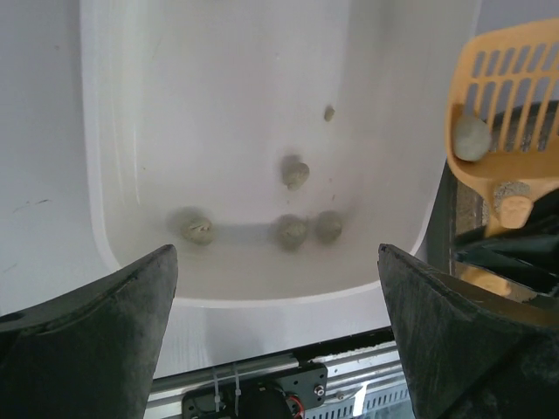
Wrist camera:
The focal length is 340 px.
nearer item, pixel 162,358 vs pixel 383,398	pixel 162,358
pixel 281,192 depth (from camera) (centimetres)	39
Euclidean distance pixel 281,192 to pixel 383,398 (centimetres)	41
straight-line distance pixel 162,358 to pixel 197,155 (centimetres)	24
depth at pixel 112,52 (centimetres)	30
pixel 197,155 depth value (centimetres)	35
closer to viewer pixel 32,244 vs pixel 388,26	pixel 32,244
